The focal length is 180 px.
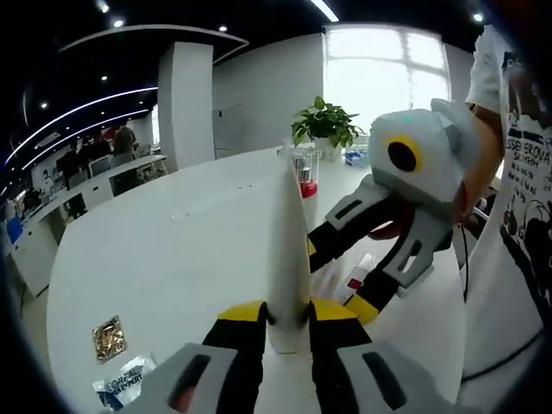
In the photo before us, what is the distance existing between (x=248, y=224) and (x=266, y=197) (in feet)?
0.472

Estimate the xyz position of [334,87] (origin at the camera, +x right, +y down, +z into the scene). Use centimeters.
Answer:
(64.1, -166.3, 183.2)

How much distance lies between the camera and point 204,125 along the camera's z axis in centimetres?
212.6

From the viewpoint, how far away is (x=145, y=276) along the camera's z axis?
0.729 feet

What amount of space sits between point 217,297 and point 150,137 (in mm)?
4830

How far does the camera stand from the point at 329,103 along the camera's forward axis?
0.910 meters

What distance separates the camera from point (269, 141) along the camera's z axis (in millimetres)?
2590

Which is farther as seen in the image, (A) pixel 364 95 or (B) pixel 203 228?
(A) pixel 364 95

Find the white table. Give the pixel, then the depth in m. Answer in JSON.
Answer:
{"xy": [165, 250], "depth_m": 0.282}

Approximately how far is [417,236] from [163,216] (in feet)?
1.639

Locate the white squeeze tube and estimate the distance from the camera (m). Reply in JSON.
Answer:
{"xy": [287, 250], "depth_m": 0.083}

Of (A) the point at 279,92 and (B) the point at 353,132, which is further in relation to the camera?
(A) the point at 279,92

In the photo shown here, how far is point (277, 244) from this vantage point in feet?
0.271

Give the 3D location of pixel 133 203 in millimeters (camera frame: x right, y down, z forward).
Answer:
(-538, -51, 483)

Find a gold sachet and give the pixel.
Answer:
(109, 337)

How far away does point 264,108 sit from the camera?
2387mm

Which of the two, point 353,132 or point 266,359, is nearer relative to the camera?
point 266,359

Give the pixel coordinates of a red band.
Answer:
(309,188)

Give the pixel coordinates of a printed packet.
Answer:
[121,385]

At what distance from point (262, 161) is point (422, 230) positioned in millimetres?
868

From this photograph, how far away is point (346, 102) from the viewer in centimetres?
185.9

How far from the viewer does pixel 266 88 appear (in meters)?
2.228
